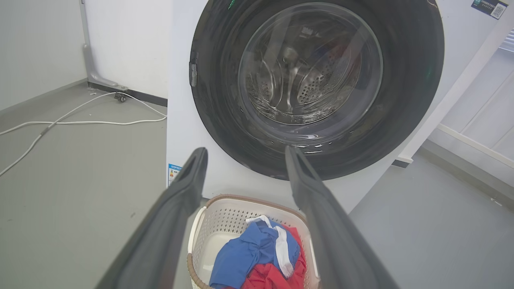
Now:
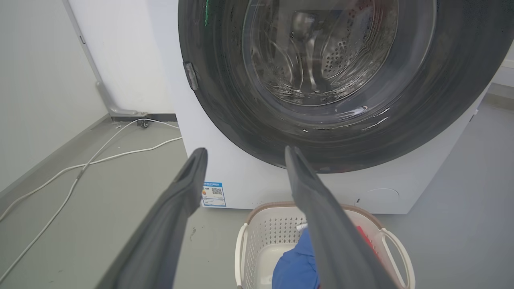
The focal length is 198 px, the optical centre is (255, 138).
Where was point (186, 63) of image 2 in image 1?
[192, 63]
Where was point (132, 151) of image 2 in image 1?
[104, 121]
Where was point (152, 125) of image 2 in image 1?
[129, 101]
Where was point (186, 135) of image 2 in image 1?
[171, 122]
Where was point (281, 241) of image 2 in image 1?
[230, 230]
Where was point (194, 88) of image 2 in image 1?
[192, 85]
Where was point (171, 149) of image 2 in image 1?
[144, 129]
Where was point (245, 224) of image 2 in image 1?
[205, 207]
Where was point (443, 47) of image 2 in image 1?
[380, 106]
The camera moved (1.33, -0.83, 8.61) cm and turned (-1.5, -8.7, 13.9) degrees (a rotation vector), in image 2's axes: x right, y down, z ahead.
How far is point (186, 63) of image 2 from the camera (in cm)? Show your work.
Match in image 1: (192, 63)
Lens distortion: small
Corrected for the turn = (192, 63) rotated by (1.5, 8.7, -13.9) degrees = (207, 74)
Disparity in x = 207 - 186 = 21 px
Pixels from centre = 207 - 255 = -48 px
Depth = (focal length × move right - pixels from centre × move ahead) / disparity = (198 × 1.33 - (-48) × 8.61) / 21 = (263.34 - (-413.28)) / 21 = 676.62 / 21 = 32.2 cm
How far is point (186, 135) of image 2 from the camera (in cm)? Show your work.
Match in image 1: (171, 122)
Lens distortion: small
Corrected for the turn = (171, 122) rotated by (1.5, 8.7, -13.9) degrees = (202, 134)
Disparity in x = 202 - 186 = 16 px
Pixels from centre = 202 - 255 = -53 px
Depth = (focal length × move right - pixels from centre × move ahead) / disparity = (198 × 1.33 - (-53) × 8.61) / 16 = (263.34 - (-456.33)) / 16 = 719.67 / 16 = 45.0 cm
